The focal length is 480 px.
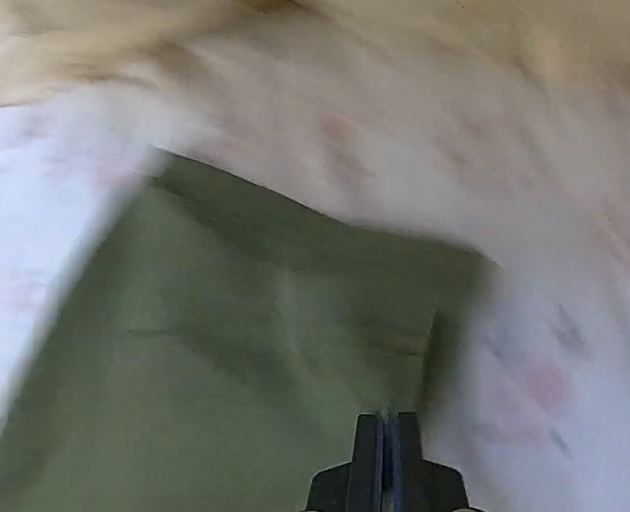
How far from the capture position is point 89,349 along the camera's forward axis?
0.229 m

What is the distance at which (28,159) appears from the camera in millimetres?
370

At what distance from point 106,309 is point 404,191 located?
0.158 m

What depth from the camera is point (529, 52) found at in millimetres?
205

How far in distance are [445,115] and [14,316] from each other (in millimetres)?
310

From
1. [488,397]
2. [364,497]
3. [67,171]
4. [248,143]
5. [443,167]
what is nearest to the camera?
[364,497]

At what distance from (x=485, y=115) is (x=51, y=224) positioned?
292 mm

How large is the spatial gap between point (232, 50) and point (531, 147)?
193mm

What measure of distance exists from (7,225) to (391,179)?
324 millimetres

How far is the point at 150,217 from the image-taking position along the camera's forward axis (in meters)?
0.240

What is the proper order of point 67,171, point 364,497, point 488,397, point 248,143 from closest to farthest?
point 364,497 < point 488,397 < point 248,143 < point 67,171

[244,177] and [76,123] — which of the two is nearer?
[244,177]

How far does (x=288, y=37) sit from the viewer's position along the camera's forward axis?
27.2 centimetres

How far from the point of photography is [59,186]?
0.326 meters

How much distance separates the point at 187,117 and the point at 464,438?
23.2 centimetres

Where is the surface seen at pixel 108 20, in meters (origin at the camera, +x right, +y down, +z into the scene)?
(-0.125, -0.139, 0.242)

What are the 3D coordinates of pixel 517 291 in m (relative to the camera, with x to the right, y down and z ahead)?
(0.078, 0.013, 0.175)

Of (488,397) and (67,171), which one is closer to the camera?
(488,397)

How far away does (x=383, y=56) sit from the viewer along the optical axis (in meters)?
0.244

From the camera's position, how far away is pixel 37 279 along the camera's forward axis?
29.9 cm

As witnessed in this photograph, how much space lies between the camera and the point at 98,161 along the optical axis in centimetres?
31.0

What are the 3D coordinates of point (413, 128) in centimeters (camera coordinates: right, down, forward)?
(4.5, -6.1, 22.1)
